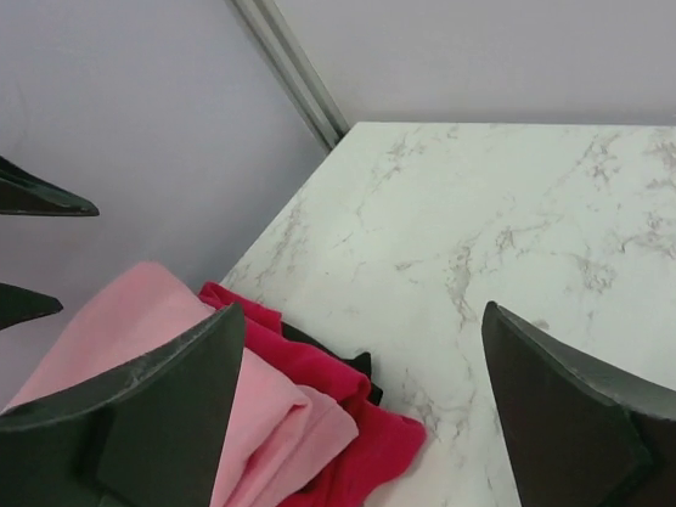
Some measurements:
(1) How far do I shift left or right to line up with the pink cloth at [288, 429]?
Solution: left by 32 mm
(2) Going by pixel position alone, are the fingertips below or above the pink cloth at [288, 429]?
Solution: above
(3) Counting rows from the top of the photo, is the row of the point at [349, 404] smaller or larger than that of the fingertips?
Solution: larger
